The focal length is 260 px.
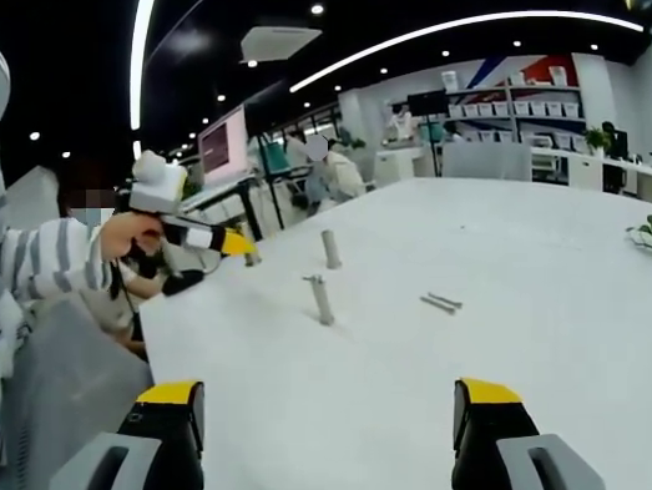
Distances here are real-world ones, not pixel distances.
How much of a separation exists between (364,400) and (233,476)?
130 mm

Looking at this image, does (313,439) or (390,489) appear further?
(313,439)

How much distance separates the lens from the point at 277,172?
6.427 ft

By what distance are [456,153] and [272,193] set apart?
1.403 meters

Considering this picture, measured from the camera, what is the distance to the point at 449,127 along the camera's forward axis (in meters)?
4.418

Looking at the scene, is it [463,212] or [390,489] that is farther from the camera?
[463,212]

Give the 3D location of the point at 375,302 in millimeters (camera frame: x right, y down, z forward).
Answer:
(65, 74, 333)

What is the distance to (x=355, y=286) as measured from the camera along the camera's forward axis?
1.260 ft

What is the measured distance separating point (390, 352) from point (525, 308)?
0.171 meters

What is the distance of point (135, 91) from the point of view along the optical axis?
254.4 centimetres

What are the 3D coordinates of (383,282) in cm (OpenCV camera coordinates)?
(8.3, 5.4, 37.5)

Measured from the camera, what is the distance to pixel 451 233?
18.93 inches

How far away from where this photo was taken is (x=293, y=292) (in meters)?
0.408

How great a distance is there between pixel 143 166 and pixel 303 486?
13.99 inches

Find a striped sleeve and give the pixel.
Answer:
(47, 276)

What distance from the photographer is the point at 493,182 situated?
835 millimetres

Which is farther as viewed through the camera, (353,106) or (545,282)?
(353,106)

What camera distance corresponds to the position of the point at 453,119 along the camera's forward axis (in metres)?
4.271
